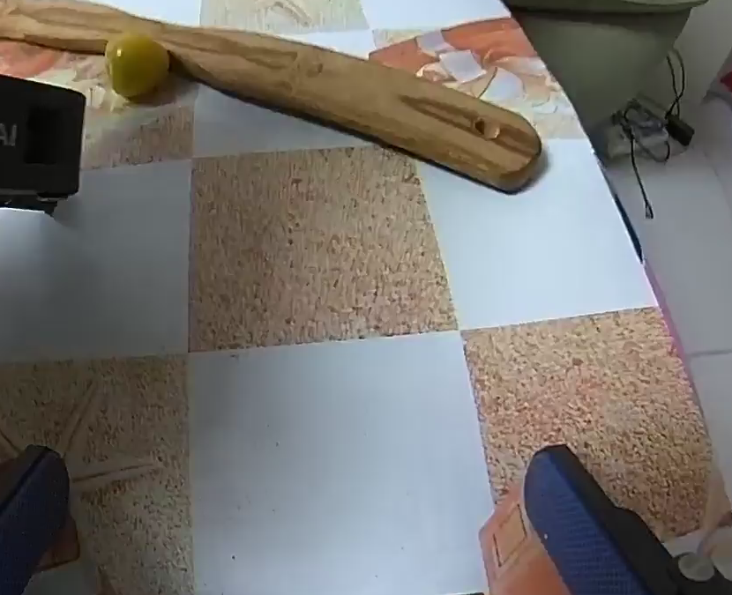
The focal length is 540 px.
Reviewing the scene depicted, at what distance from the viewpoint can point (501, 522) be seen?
106 millimetres

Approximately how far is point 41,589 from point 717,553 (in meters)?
0.155

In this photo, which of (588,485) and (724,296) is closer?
(588,485)

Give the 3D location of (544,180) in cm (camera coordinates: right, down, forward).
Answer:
(5.6, -3.6, 16.0)

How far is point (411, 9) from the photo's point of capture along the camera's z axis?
0.683 feet

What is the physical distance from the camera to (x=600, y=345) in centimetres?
13.0

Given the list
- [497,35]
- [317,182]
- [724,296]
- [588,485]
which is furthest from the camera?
[724,296]

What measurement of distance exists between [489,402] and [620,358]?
39 mm

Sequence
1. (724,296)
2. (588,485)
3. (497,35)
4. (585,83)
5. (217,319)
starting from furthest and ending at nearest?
1. (724,296)
2. (585,83)
3. (497,35)
4. (217,319)
5. (588,485)

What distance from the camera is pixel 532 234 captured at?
147mm

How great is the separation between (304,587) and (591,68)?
2.337 ft

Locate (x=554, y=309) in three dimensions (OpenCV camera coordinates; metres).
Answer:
(0.049, 0.003, 0.135)

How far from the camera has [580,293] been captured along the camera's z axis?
0.454ft

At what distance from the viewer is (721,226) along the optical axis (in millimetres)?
1005

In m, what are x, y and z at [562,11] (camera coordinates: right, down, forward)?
(0.250, -0.345, 0.566)

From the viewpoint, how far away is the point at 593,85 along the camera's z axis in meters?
0.655

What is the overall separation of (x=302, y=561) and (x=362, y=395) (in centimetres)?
3.9

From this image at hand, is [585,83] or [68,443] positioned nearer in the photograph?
[68,443]

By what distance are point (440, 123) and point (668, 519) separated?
125 millimetres

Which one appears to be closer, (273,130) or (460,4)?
(273,130)

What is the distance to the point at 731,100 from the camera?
1.270 metres

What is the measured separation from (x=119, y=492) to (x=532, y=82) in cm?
18.8

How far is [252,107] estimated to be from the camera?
0.547 feet
